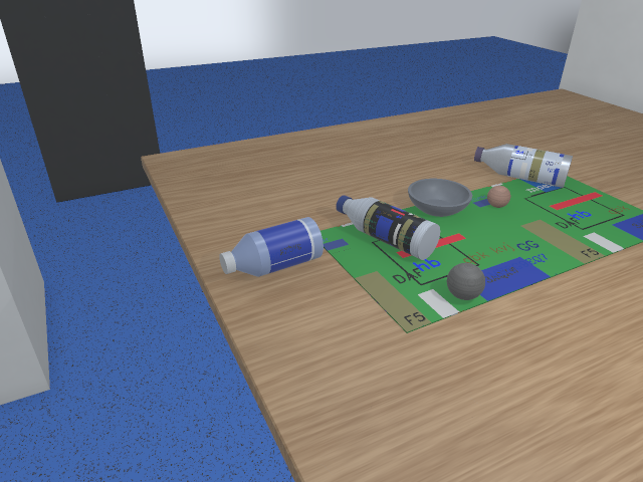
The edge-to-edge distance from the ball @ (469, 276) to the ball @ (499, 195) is 245 mm.
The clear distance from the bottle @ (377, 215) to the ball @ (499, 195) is 183 mm.
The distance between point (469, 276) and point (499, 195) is 289 mm.
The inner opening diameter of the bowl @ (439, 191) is 102 mm.
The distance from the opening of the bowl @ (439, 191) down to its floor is 30 mm.
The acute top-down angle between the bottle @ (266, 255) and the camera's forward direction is 59 deg.
